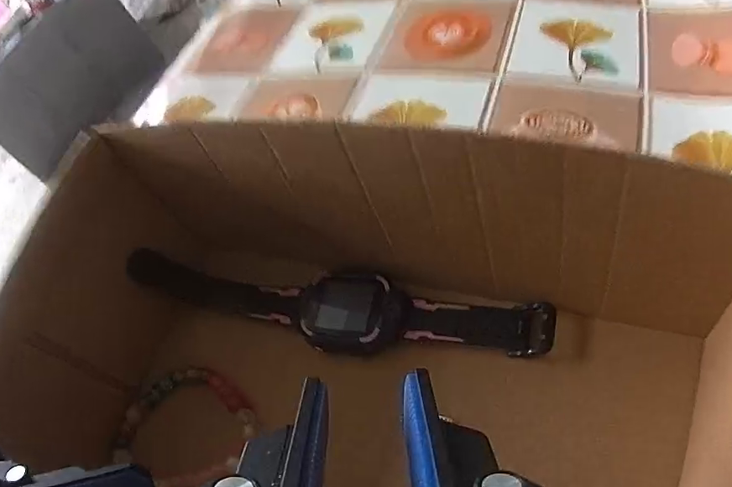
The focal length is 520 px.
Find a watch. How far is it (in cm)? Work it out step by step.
Location: (346, 312)
Edge pixels: (335, 351), (343, 274)
Size in pixels = √((343 - 335)² + (351 - 274)²) = 77 px
Physical size ≈ 3.9 cm
Depth = focal length · physical size / size in pixels = 520 · 3.9 / 77 = 26.3 cm
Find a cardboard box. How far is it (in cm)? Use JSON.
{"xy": [667, 395], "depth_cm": 19.1}
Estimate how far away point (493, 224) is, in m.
0.185
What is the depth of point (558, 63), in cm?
30.6
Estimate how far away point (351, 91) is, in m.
0.351
